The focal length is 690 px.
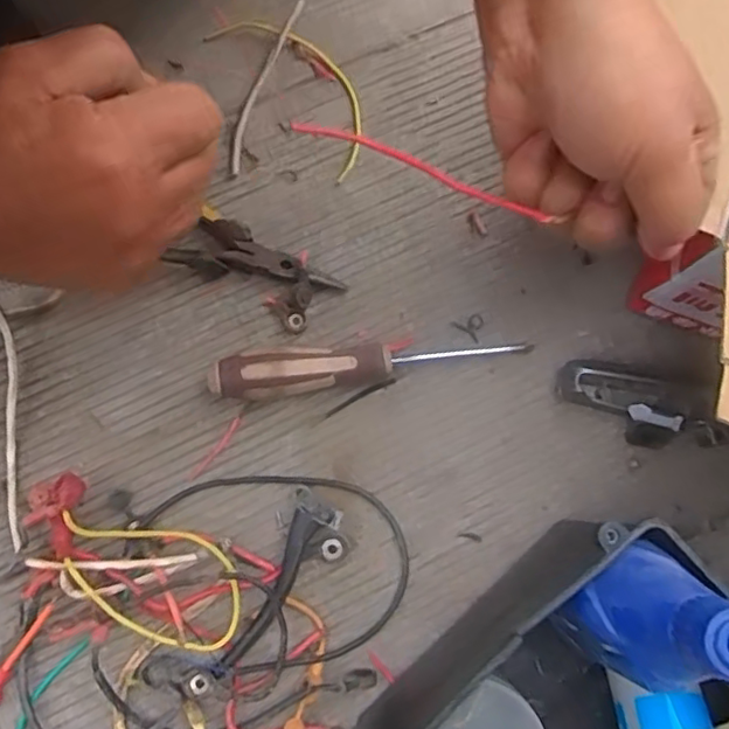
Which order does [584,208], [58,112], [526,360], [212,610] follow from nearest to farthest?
[58,112], [584,208], [212,610], [526,360]

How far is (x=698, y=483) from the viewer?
0.465 m

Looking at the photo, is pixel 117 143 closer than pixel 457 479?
Yes

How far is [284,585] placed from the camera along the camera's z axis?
0.425 m

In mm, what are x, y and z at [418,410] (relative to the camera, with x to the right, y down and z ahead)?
(36, 31, 464)

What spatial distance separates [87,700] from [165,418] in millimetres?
177

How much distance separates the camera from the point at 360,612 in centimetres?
44.0

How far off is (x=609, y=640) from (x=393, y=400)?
0.658 ft

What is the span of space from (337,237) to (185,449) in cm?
17.7

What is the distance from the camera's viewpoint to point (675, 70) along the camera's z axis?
0.771 ft

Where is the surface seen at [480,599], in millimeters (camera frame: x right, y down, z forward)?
(74, 150, 443)

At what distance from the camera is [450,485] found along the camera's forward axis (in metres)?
0.457

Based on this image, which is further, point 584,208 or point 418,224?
point 418,224

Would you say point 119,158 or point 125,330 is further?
point 125,330

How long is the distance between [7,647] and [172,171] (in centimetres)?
32.9

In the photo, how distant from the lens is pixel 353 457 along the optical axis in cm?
45.6

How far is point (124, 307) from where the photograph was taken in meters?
0.470

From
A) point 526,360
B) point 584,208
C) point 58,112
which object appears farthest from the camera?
point 526,360

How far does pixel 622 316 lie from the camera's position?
0.481m

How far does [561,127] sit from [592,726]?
364 millimetres

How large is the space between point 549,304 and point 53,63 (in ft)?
1.126

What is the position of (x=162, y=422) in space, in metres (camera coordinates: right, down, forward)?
(-0.133, 0.038, 0.458)

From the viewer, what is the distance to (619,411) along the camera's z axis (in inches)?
18.17
